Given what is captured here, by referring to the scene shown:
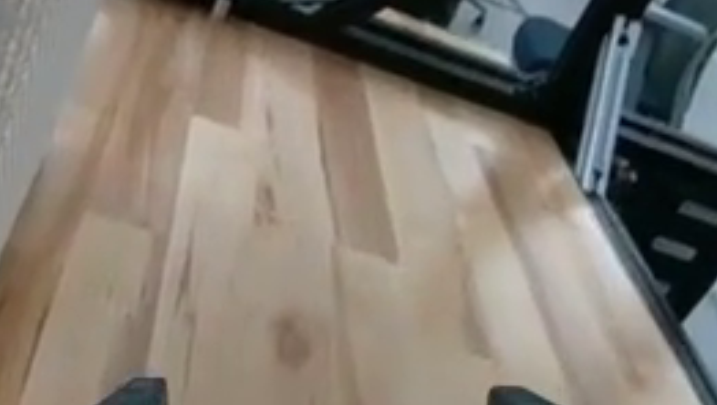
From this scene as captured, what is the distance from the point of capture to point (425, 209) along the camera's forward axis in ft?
1.92

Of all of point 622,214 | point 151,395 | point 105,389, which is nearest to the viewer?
point 151,395

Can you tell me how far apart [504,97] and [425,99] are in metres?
0.09

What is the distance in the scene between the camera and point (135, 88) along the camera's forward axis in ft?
1.83

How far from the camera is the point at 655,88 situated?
2.69m

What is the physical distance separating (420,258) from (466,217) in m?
0.08

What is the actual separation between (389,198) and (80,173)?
0.673 ft

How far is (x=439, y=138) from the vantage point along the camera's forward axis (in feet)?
2.29

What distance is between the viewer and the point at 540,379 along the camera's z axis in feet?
1.54

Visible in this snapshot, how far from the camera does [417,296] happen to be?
1.597ft

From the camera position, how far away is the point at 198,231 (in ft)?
1.48

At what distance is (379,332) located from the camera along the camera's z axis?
0.44m

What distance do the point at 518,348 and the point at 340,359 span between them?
0.12 metres

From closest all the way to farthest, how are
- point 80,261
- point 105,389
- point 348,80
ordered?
point 105,389
point 80,261
point 348,80

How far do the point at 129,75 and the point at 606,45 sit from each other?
0.41 m

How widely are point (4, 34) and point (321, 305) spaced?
11.38 inches

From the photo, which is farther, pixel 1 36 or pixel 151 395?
pixel 1 36

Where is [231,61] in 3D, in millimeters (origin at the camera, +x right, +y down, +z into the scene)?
(-95, -103, 657)

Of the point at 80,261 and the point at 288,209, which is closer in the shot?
the point at 80,261

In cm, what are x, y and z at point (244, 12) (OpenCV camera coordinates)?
(-9.6, -15.6, 74.0)

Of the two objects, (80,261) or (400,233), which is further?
(400,233)

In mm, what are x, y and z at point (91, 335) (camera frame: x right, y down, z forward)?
(-110, 55, 354)

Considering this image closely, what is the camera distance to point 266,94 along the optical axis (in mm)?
635
